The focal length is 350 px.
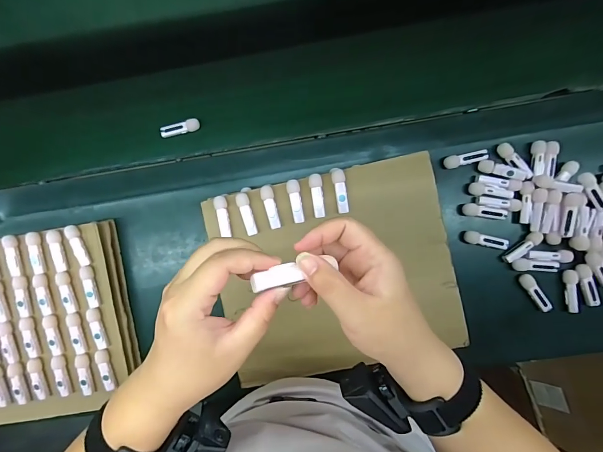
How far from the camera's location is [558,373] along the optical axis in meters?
0.883

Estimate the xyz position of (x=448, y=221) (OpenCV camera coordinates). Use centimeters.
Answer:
(23.7, -0.7, 58.5)

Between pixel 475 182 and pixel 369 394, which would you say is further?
pixel 475 182

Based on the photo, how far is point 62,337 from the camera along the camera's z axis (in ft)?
1.753

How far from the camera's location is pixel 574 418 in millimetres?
863

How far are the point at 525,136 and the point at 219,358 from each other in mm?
579

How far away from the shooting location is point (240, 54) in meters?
0.574

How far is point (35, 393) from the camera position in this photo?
1.743 ft

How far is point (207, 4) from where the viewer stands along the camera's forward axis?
1.937ft

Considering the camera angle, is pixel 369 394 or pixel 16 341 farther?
pixel 16 341

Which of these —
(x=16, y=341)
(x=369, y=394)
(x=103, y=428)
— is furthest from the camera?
(x=16, y=341)

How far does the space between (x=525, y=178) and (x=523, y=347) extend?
27.2 cm

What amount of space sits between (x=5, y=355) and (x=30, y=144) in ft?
1.198

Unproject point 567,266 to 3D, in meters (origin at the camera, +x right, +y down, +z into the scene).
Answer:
(0.412, 0.063, 0.573)

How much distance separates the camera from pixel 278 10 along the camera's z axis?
1.796 ft

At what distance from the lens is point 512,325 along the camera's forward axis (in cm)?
59.0

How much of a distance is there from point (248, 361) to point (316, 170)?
32.7 cm

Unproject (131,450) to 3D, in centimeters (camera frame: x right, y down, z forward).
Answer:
(-12.2, 16.1, 24.4)

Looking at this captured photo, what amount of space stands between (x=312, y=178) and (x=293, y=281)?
292mm

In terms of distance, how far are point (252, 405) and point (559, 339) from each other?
19.48 inches

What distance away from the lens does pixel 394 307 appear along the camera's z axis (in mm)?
236

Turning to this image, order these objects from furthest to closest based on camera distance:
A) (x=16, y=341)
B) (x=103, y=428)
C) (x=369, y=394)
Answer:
(x=16, y=341) → (x=369, y=394) → (x=103, y=428)
